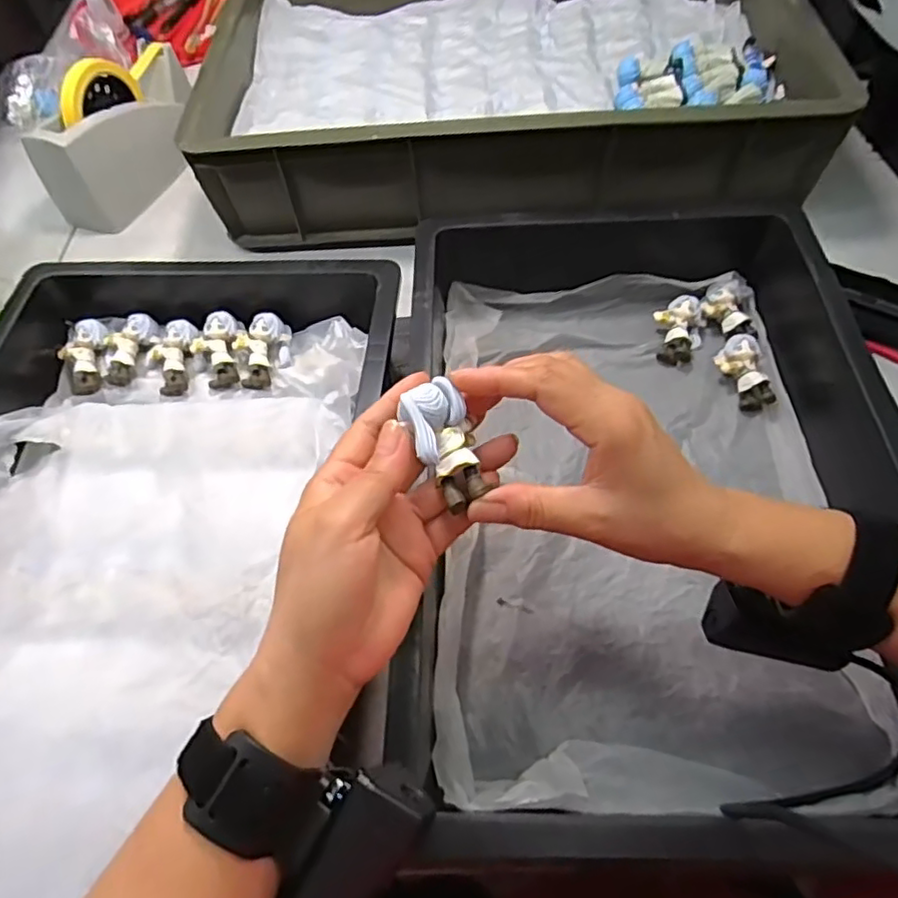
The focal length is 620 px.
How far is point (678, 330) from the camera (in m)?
0.517
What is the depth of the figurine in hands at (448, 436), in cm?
28.6
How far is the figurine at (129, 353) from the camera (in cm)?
49.6
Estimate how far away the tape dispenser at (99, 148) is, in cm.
65.0
